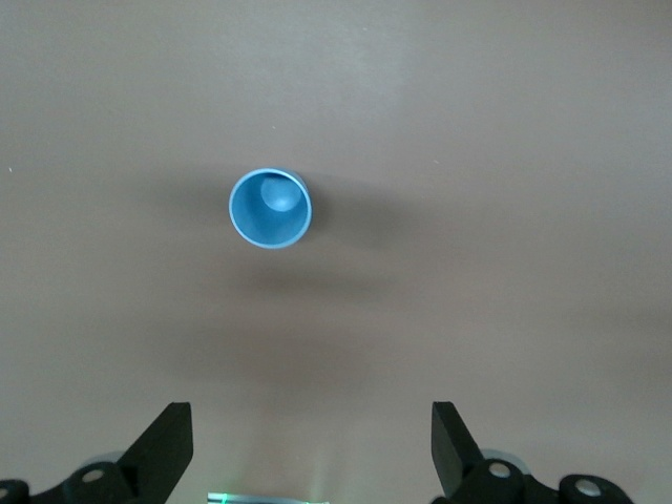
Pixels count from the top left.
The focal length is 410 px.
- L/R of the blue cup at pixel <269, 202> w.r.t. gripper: Left.
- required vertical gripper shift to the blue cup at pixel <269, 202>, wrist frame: Up 0.099 m.
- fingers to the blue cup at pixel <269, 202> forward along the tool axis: 0.343 m.
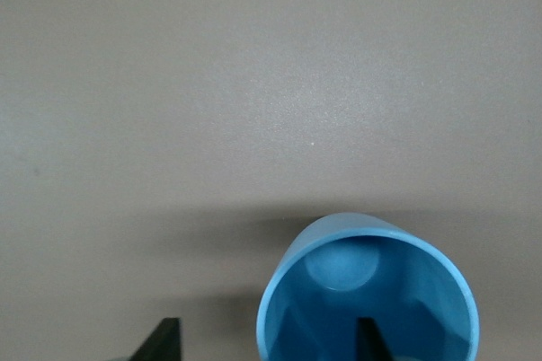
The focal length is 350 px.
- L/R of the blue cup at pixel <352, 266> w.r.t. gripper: Right.
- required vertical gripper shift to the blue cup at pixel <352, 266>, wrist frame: Up 0.012 m.
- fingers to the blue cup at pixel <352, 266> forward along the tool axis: 0.065 m.
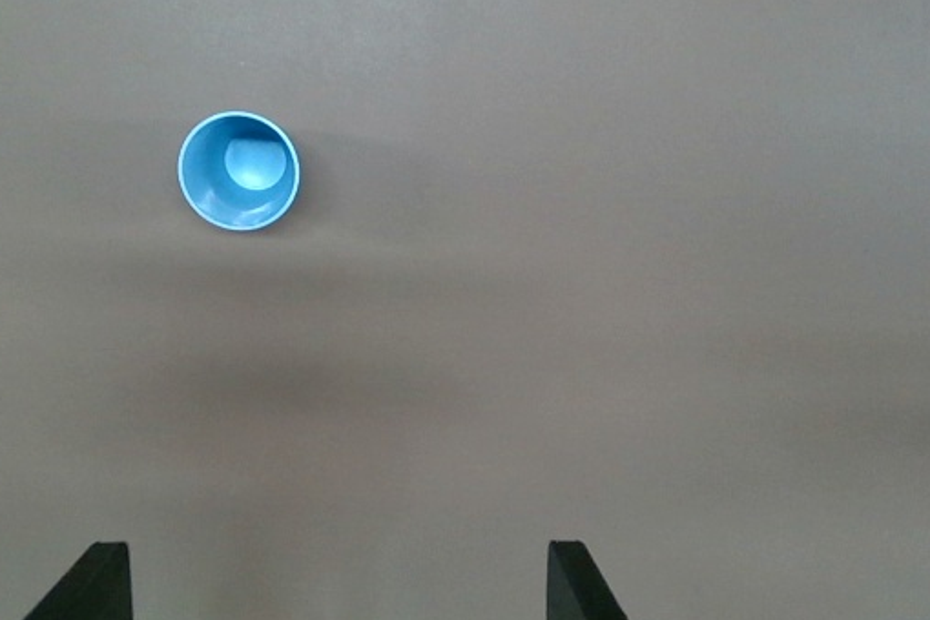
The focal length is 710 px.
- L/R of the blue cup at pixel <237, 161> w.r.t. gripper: Left.
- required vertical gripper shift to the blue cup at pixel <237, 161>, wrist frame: Up 0.128 m.
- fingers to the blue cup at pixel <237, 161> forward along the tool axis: 0.415 m.
